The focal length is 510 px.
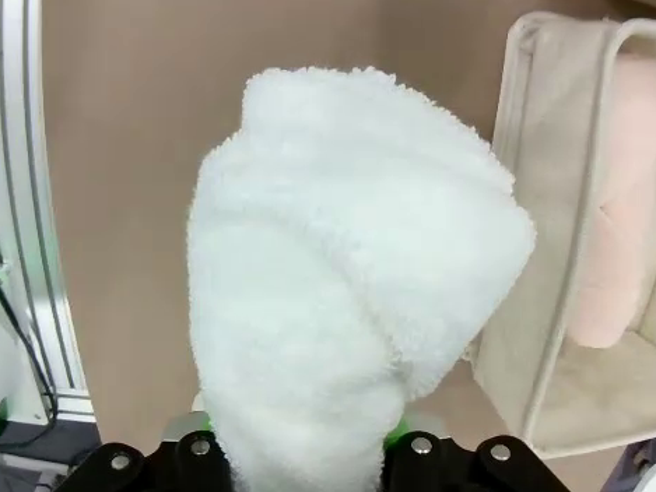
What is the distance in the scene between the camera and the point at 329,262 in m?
0.098

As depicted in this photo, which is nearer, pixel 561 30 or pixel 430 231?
pixel 430 231

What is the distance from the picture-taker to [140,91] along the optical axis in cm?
30.5

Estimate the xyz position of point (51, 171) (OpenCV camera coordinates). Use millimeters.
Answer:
(-195, -54, 319)

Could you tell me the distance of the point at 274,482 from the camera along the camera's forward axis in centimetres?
10.8

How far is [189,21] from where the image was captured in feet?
0.953

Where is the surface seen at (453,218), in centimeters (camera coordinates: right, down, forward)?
(2.6, -0.6, 10.1)

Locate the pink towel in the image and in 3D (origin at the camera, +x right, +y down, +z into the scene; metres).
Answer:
[617, 196], at (0.185, -0.033, 0.287)

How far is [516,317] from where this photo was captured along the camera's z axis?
31.0 centimetres

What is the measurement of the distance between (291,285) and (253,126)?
0.124 ft

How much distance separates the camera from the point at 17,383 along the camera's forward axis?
54.0 centimetres

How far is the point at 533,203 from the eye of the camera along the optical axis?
0.940 ft

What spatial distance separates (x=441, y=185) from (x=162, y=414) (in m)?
0.388

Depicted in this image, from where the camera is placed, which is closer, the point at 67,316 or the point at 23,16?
the point at 23,16

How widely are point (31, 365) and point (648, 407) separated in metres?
0.654

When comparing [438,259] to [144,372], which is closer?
[438,259]

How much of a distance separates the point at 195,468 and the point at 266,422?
2.0 centimetres

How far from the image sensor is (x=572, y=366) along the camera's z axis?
38.4 centimetres
